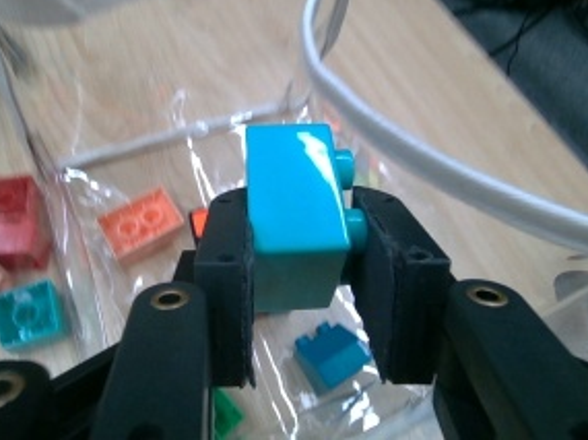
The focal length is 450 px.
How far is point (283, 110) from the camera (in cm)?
36.6
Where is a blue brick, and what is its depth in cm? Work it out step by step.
Pixel: (331, 354)
Opposite edges: (315, 331), (347, 379)
Apparent size = sqrt((347 - 315)**2 + (379 - 331)**2) = 58 px
Actual size ~ 3.2 cm
Depth = focal length * actual size / apparent size = 450 * 3.2 / 58 = 24.8 cm
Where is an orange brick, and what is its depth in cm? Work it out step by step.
Pixel: (141, 222)
Opposite edges: (108, 245), (176, 209)
Apparent size = sqrt((176 - 108)**2 + (245 - 209)**2) = 77 px
Actual size ~ 4.7 cm
Depth = focal length * actual size / apparent size = 450 * 4.7 / 77 = 27.5 cm
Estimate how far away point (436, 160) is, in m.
0.117
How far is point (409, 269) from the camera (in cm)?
7.2
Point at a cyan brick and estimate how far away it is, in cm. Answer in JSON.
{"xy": [291, 201], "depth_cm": 9.1}
